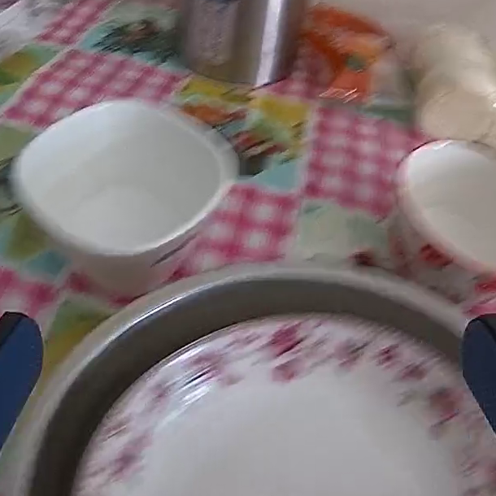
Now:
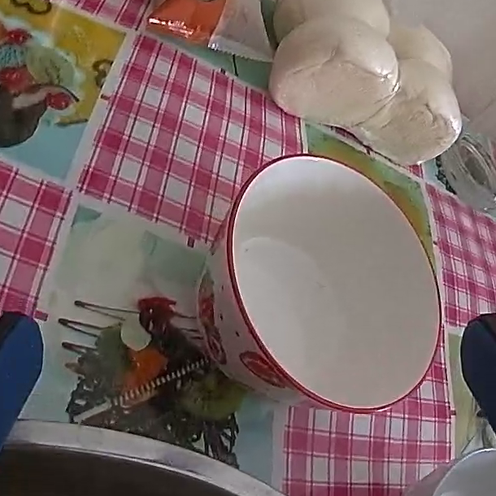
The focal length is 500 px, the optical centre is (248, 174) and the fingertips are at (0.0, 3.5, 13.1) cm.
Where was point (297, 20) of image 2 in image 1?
[422, 72]
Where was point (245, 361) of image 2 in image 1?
[424, 258]
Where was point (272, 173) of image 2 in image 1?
[422, 155]
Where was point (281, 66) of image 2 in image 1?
[419, 105]
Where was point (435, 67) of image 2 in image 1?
out of view
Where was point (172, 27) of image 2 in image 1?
[339, 95]
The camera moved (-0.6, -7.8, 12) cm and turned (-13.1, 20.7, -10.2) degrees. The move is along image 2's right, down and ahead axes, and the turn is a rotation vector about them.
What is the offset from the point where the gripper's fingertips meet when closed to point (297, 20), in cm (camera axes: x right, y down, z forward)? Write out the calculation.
In image 1: (422, 72)
Lens distortion: large, but it mostly cancels out here
Corrected for the turn = (422, 72) rotated by (13.1, -20.7, 10.2) degrees = (266, -27)
Parallax in y = -27 - 20 = -47 px
Pixels from centre = -27 - 174 = -201 px
Depth = (focal length * move down - pixels from centre * move ahead) / parallax = (500 * (-7.8) - (-201) * 12) / (-47) = (-3900 - (-2412)) / (-47) = -1488 / (-47) = 31.7 cm
Right of the camera: about 3.2 cm
Down from the camera: about -10.1 cm
Offset = (right, down, depth) - fingertips = (3.2, -10.1, 31.7) - (0.0, 3.5, 13.1) = (3.2, -13.6, 18.6) cm
If I closed now, would that point be between the fingertips? no
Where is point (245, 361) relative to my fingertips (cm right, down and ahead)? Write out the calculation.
In image 1: (424, 258)
Lens distortion: large, but it mostly cancels out here
Corrected for the turn = (424, 258) rotated by (13.1, -20.7, 10.2) degrees = (229, 153)
Parallax in y = 153 - 361 = -208 px
Pixels from centre = 153 - 174 = -21 px
Depth = (focal length * move down - pixels from centre * move ahead) / parallax = (500 * (-7.8) - (-21) * 12) / (-208) = (-3900 - (-252)) / (-208) = -3648 / (-208) = 17.5 cm
Right of the camera: about -0.1 cm
Down from the camera: about 6.9 cm
Offset = (right, down, depth) - fingertips = (-0.1, 6.9, 17.5) - (0.0, 3.5, 13.1) = (-0.1, 3.4, 4.4) cm
If I closed now, would that point be between the fingertips? no
